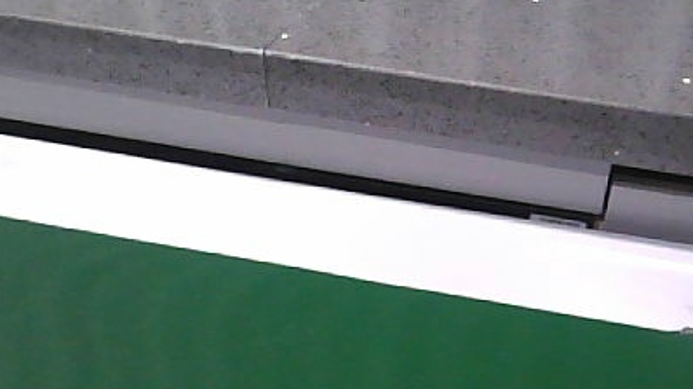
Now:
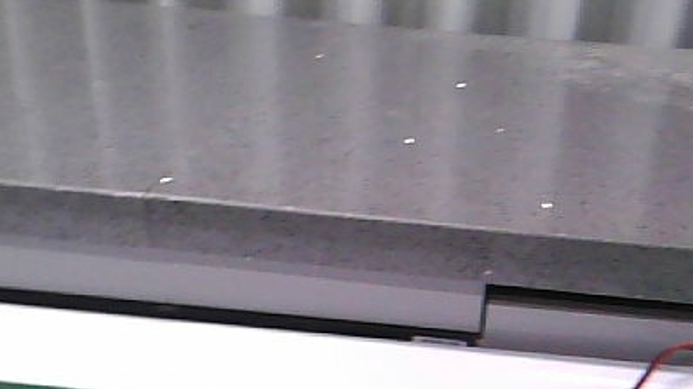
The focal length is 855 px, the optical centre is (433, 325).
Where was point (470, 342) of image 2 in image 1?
[591, 224]
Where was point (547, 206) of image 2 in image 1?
[687, 82]
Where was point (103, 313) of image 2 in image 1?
[219, 172]
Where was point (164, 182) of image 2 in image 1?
[282, 38]
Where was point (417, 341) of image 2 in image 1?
[534, 219]
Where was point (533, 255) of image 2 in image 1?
[668, 137]
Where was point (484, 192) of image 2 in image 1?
[618, 63]
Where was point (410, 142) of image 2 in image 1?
[537, 1]
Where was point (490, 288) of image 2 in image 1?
[617, 169]
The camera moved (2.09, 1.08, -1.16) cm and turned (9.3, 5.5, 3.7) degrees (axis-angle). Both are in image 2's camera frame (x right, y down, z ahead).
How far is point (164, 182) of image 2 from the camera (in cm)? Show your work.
Same point in image 1: (282, 38)
Lens distortion: small
With the camera's turn undone = (282, 38) rotated by (-9.3, -5.5, -3.7) degrees = (190, 194)
Disparity in x = 190 − 164 = 26 px
Pixels from centre = 190 − 433 = -243 px
Depth = (focal length × move right − pixels from centre × move ahead) ÷ disparity = (855 × 2.09 − (-243) × (-1.16)) ÷ 26 = (1786.95 − 281.88) ÷ 26 = 1505.07 ÷ 26 = 57.9 cm
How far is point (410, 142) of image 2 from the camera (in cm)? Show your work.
Same point in image 1: (537, 1)
Lens distortion: small
With the camera's turn undone = (537, 1) rotated by (-9.3, -5.5, -3.7) degrees = (436, 150)
Disparity in x = 436 − 410 = 26 px
Pixels from centre = 436 − 433 = 3 px
Depth = (focal length × move right − pixels from centre × move ahead) ÷ disparity = (855 × 2.09 − 3 × (-1.16)) ÷ 26 = (1786.95 − (-3.48)) ÷ 26 = 1790.43 ÷ 26 = 68.9 cm
